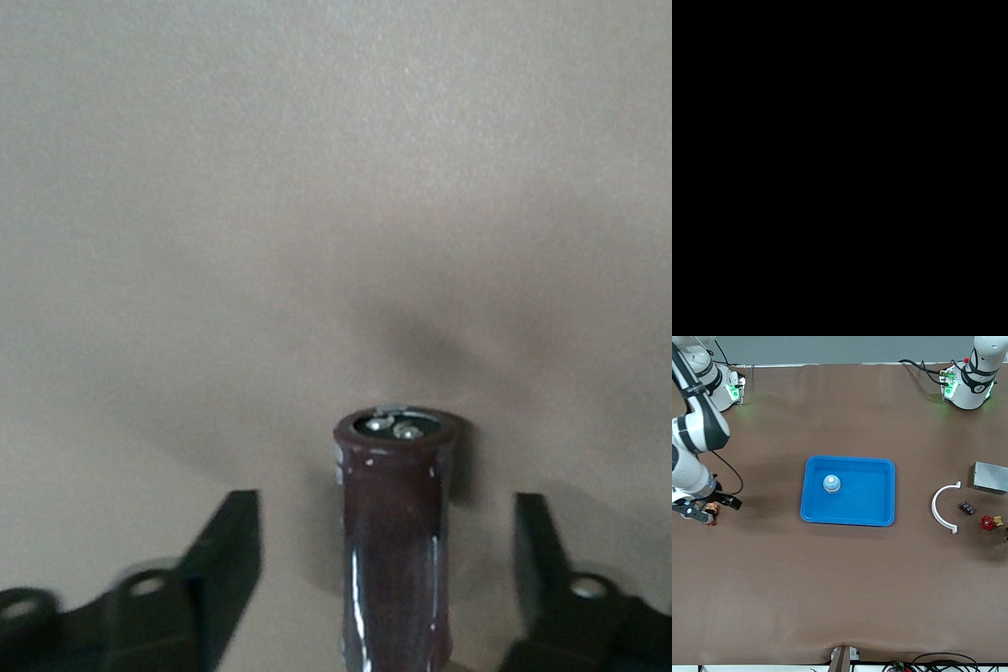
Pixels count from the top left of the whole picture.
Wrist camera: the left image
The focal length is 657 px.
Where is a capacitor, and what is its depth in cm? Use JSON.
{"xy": [396, 595], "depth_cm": 14.9}
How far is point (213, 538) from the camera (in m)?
0.134
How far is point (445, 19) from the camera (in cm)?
15.5
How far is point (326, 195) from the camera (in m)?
0.166
